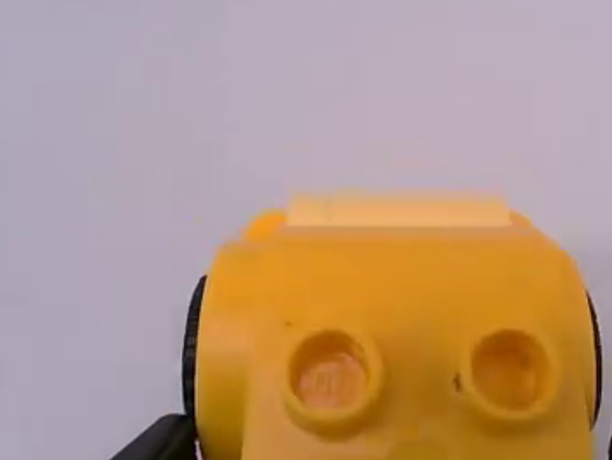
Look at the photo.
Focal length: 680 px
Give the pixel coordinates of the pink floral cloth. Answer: not in the image
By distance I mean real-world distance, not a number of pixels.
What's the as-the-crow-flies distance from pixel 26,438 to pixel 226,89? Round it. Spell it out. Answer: eight centimetres
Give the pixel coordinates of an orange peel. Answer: no orange peel in view
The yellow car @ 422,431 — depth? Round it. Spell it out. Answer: seven centimetres
